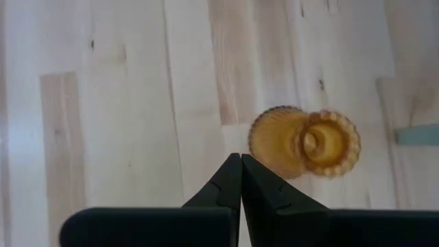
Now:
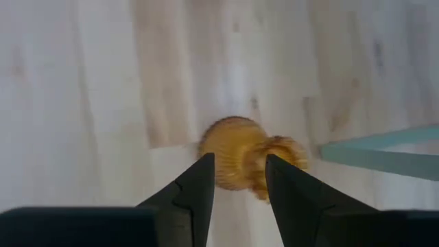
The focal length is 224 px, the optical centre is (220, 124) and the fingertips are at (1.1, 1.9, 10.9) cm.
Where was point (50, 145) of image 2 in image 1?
[141, 119]
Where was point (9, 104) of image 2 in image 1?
[113, 86]
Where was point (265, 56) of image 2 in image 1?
[332, 39]
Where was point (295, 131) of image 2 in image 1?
[366, 113]
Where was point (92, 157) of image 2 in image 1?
[173, 132]
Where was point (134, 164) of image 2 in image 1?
[207, 139]
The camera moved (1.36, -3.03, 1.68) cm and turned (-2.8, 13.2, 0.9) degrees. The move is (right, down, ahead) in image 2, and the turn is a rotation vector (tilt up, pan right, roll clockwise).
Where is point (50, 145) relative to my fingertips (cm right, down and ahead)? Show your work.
Match in image 1: (141, 119)
Lens distortion: small
With the camera's turn undone = (141, 119) rotated by (2.8, -13.2, -0.9) degrees = (76, 109)
Parallax in y = 109 - 145 = -36 px
Pixels from centre = 109 - 124 = -15 px
Depth = (focal length · move down - pixels from centre · move ahead) / parallax = (224 · (-3.03) - (-15) · 1.68) / (-36) = (-678.72 - (-25.2)) / (-36) = -653.52 / (-36) = 18.2 cm
Right of the camera ≈ -14.0 cm
Down from the camera ≈ 1.7 cm
From the fingertips = (right, down, depth) - fingertips = (-14.0, 1.7, 18.2) - (1.1, 1.9, 10.9) = (-15.1, -0.2, 7.3) cm
Between the fingers? no
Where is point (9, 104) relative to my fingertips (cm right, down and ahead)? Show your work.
Match in image 1: (113, 86)
Lens distortion: small
With the camera's turn undone = (113, 86) rotated by (2.8, -13.2, -0.9) degrees = (38, 70)
Parallax in y = 70 - 104 = -34 px
Pixels from centre = 70 - 124 = -54 px
Depth = (focal length · move down - pixels from centre · move ahead) / parallax = (224 · (-3.03) - (-54) · 1.68) / (-34) = (-678.72 - (-90.72)) / (-34) = -588 / (-34) = 17.3 cm
Right of the camera ≈ -16.5 cm
Down from the camera ≈ -1.6 cm
From the fingertips = (right, down, depth) - fingertips = (-16.5, -1.6, 17.3) - (1.1, 1.9, 10.9) = (-17.6, -3.5, 6.4) cm
Between the fingers? no
